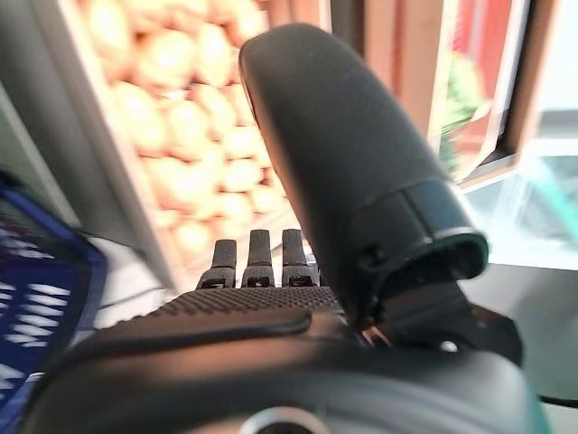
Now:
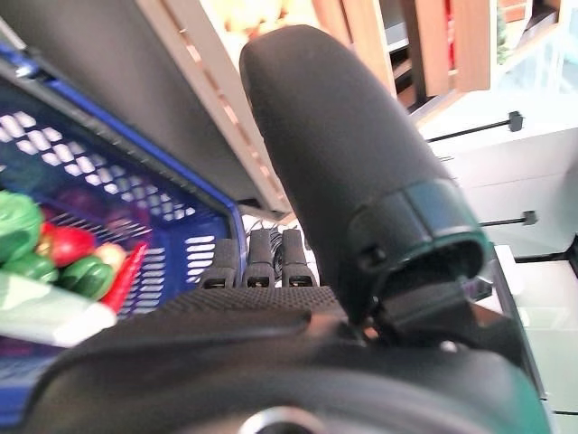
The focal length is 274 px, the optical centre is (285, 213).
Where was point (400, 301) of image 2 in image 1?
on the gripper
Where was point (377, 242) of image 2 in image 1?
on the gripper
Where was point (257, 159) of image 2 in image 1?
[144, 225]
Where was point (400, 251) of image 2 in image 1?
on the gripper
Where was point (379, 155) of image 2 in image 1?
on the gripper
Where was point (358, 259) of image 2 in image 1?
on the gripper
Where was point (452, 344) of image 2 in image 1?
on the gripper
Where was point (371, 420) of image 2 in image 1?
on the gripper
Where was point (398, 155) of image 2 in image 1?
on the gripper
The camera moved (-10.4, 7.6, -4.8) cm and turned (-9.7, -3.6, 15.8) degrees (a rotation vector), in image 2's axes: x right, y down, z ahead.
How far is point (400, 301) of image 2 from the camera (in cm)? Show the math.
Same point in image 1: it moves with the camera, so can't triangulate
Depth by eye: about 5.8 cm
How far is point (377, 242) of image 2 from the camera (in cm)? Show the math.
Same point in image 1: it moves with the camera, so can't triangulate
Depth by eye: about 5.4 cm
